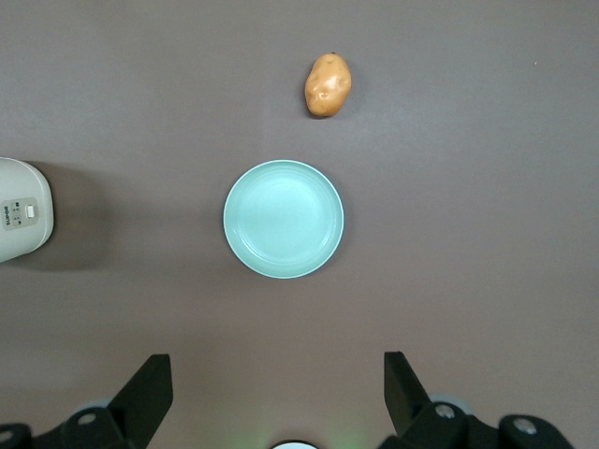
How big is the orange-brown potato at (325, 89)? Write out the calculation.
Physical size ≈ 9.0 cm
Opposite edges: (313, 114), (341, 58)
Size in the image = sqrt((341 - 313)^2 + (114 - 58)^2) = 63 px
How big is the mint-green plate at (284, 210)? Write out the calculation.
Physical size ≈ 19.5 cm
Opposite edges: (224, 219), (343, 219)
Size in the image = 343 - 224 = 119 px
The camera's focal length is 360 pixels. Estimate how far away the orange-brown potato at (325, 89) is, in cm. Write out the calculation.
Depth = focal length * physical size / size in the image = 360 * 9.0 / 63 = 51.4 cm
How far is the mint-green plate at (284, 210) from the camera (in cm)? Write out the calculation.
Depth = focal length * physical size / size in the image = 360 * 19.5 / 119 = 59.0 cm
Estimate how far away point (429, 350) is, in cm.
65.8
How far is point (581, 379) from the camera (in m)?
0.666
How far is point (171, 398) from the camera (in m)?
0.142
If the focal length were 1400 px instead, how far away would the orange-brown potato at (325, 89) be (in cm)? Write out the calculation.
Depth = focal length * physical size / size in the image = 1400 * 9.0 / 63 = 200.0 cm
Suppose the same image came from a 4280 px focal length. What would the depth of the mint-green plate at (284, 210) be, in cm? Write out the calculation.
Depth = focal length * physical size / size in the image = 4280 * 19.5 / 119 = 701.3 cm
